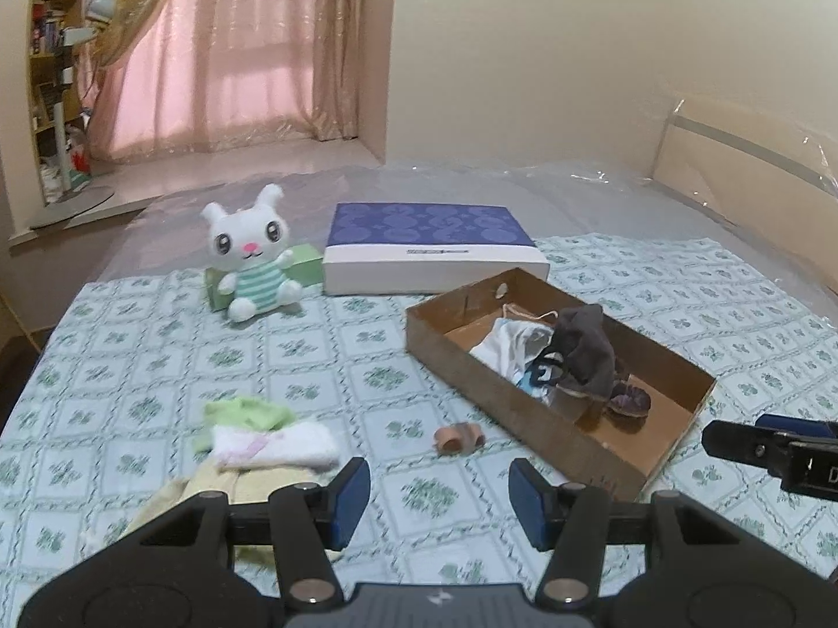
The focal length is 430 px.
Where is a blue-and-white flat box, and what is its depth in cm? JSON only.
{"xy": [430, 245], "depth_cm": 68.5}
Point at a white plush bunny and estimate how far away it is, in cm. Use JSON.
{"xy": [252, 255], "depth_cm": 54.9}
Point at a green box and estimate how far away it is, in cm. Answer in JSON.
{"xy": [303, 263], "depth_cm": 65.4}
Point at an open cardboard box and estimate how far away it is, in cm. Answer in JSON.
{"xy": [597, 457], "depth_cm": 37.2}
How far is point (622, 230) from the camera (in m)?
1.012
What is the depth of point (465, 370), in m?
0.474
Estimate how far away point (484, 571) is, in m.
0.330
